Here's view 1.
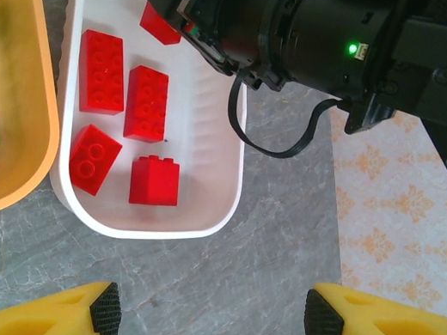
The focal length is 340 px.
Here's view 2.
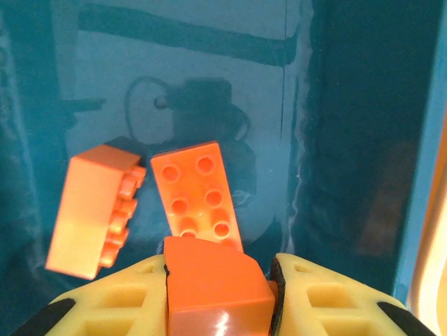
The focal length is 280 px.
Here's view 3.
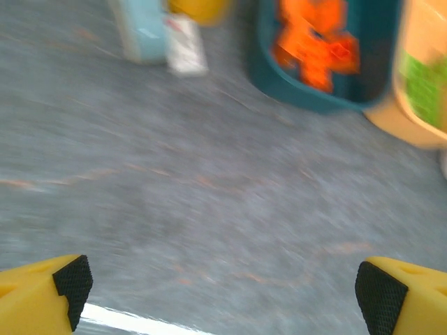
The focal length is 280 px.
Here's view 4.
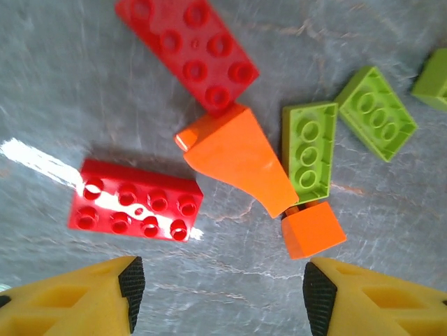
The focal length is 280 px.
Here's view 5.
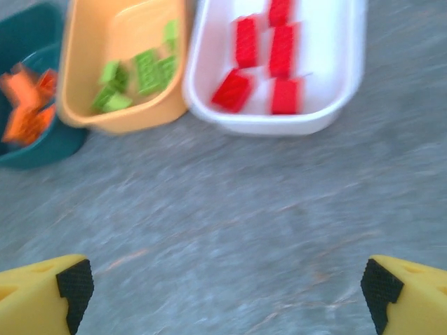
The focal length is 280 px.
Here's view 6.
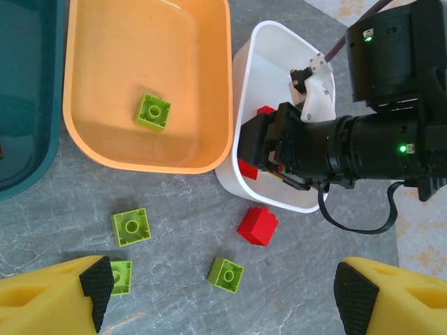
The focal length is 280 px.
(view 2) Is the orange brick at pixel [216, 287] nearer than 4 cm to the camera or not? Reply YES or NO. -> NO
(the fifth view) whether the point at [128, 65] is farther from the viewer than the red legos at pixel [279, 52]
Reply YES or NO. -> YES
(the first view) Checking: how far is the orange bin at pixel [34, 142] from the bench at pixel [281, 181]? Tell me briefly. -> Approximately 32.5 cm.
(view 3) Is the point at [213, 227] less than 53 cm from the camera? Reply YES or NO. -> YES
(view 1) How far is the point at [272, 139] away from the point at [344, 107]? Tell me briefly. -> About 27.2 cm apart.
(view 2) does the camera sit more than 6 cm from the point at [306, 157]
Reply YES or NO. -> YES
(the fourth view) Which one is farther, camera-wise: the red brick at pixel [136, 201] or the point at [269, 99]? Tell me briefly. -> I think the point at [269, 99].
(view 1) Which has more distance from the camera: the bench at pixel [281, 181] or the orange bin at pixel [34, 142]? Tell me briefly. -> That would be the bench.
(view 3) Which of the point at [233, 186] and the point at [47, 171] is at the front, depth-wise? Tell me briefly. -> It looks like the point at [47, 171] is nearer.
